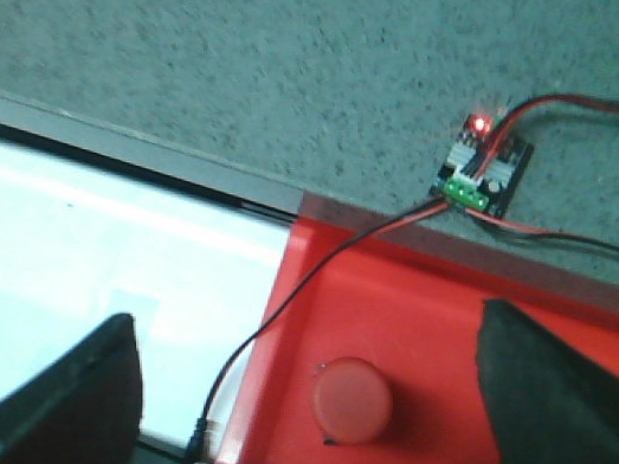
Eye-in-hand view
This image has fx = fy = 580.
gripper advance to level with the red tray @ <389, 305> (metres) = 0.20
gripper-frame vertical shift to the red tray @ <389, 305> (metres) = down 0.11
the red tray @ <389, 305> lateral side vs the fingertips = right
